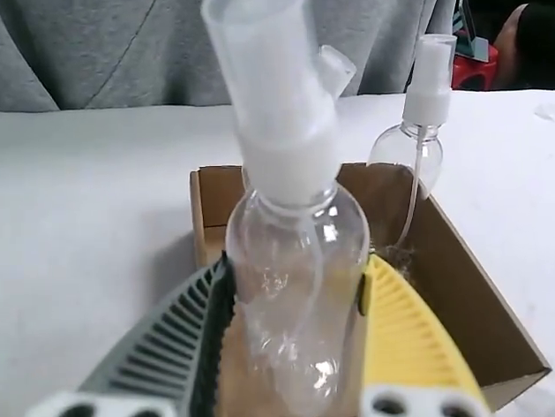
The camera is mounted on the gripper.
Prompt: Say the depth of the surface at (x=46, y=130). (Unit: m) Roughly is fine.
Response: Approximately 0.36 m.

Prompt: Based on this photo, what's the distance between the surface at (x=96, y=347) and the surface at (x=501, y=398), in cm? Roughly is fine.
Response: Approximately 21 cm.

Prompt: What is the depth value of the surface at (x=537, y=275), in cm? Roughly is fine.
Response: Approximately 30 cm.

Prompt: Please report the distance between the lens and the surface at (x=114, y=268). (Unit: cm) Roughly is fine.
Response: Approximately 26 cm.

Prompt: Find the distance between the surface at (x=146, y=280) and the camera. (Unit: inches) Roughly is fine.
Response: Approximately 10 in.

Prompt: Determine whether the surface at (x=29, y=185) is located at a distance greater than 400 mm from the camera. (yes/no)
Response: No.

